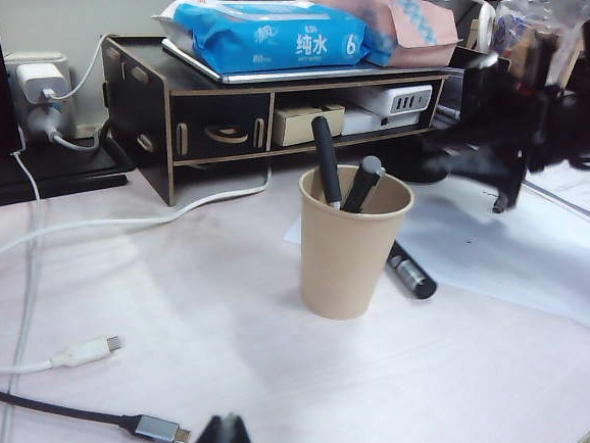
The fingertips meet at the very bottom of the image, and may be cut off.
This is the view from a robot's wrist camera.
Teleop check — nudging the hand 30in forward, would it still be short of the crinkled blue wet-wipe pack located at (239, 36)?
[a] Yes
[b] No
b
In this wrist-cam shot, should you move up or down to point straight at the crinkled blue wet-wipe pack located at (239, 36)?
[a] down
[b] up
b
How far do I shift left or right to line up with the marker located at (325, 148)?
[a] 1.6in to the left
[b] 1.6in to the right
b
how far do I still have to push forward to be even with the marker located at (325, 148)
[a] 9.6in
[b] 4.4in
a
